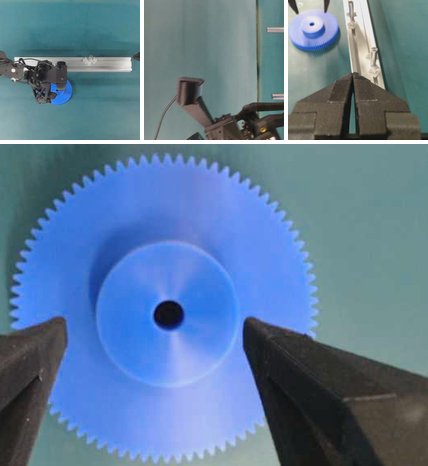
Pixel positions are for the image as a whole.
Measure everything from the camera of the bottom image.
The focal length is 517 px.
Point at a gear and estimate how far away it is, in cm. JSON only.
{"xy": [164, 307], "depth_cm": 19.4}
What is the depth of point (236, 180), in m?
0.200
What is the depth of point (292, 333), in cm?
14.1
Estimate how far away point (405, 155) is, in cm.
22.1
